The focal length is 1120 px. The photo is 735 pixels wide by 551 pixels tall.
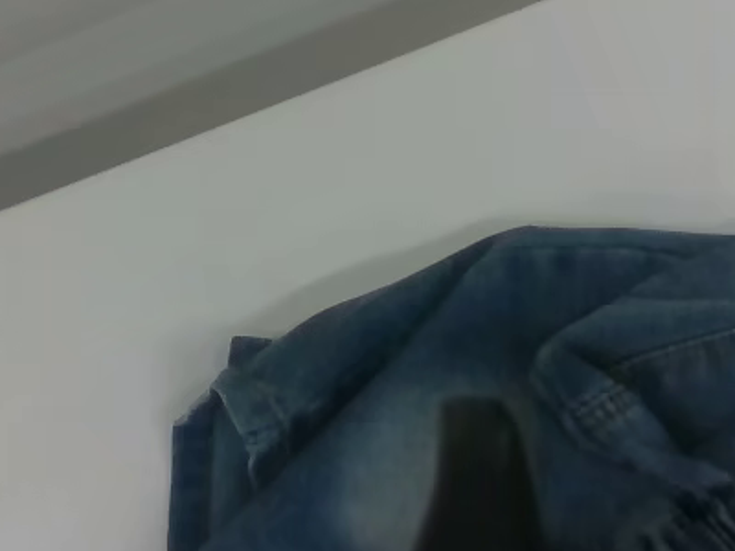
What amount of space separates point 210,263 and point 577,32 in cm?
19.7

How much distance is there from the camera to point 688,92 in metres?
0.504

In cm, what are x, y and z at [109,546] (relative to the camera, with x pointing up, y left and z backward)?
(-11.7, 11.2, -49.1)

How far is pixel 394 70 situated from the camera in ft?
1.695

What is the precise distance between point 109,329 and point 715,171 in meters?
0.277

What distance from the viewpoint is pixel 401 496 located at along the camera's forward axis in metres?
0.452

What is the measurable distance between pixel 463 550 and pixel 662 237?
408mm

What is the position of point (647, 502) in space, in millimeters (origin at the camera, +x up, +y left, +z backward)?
(-86, -106, -436)

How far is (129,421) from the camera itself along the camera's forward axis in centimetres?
49.9

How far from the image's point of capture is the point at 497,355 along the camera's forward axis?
469mm

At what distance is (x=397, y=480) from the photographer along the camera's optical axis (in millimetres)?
454

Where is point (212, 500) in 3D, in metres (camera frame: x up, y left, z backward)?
(-0.096, 0.066, -0.485)

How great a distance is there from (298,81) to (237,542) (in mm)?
219

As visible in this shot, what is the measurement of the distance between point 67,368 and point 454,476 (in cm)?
42.2

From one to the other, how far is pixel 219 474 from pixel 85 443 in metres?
0.064

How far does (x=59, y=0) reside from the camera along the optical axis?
1.531ft

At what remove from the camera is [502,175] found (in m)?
0.504

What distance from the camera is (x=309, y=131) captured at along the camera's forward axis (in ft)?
1.687
